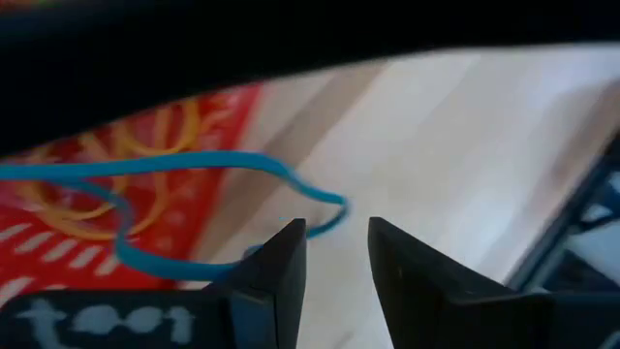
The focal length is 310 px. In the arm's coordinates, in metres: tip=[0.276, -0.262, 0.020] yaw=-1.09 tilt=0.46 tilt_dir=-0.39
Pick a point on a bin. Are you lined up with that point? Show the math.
Bin: pixel (59, 262)
Where the gripper would land: (312, 218)
Offset right in the picture ≈ -0.091 m
Offset up in the picture ≈ -0.008 m
Picture right, in the arm's axes = (cos(yaw), sin(yaw)) = (cos(-1.09), sin(-1.09)) = (0.462, -0.887)
Picture up, in the arm's axes = (-sin(yaw), cos(yaw)) = (0.887, 0.462)
Move = offset right · picture right + offset up · picture up = -0.091 · (0.462, -0.887) + (-0.008) · (0.887, 0.462) = (-0.049, 0.077) m
Goal = tip + move = (0.276, -0.262) + (-0.049, 0.077) = (0.227, -0.185) m
Distance to move = √((-0.049)² + 0.077²) = 0.091 m
Lined up (within 0.02 m)? 0.091 ≥ 0.02, so no
